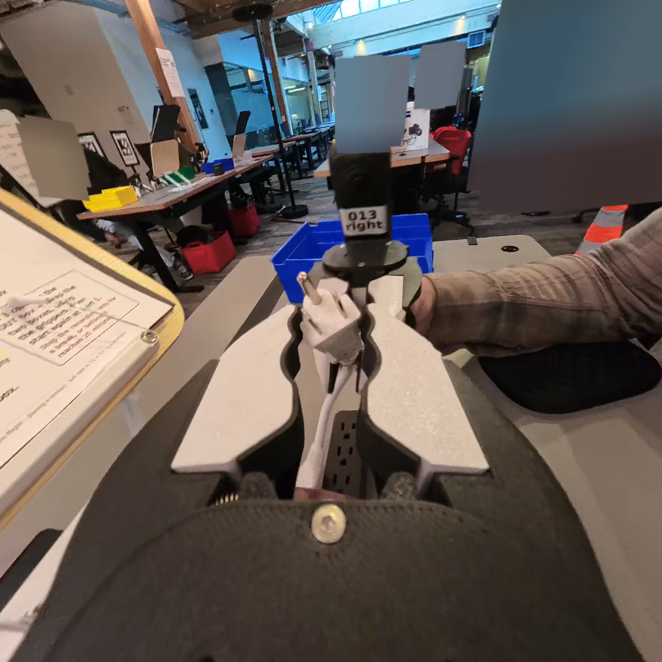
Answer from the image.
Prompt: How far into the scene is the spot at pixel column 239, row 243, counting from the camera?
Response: about 320.3cm

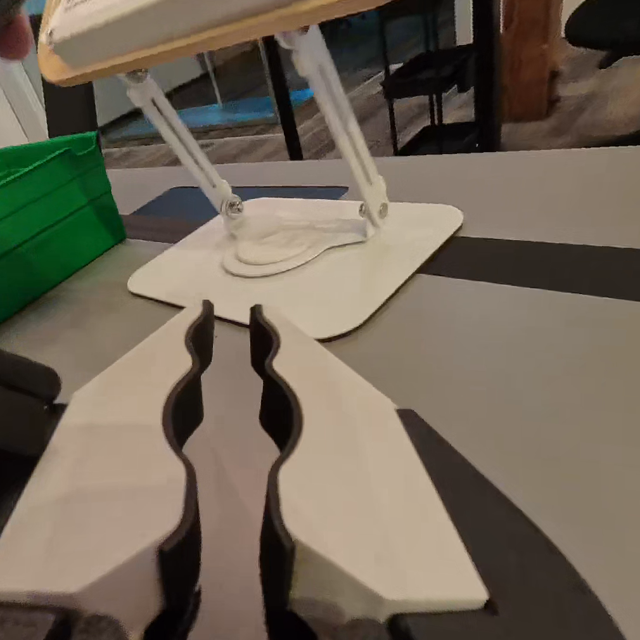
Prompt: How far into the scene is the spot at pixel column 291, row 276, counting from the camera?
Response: about 35.6cm

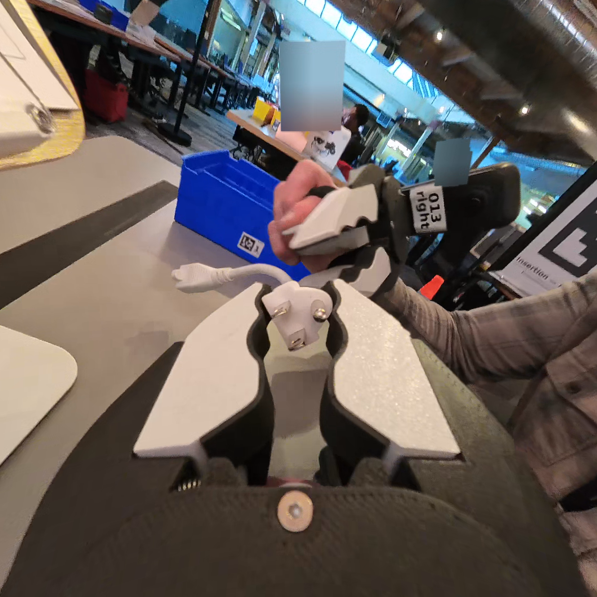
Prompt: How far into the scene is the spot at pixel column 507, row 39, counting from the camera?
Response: about 338.9cm

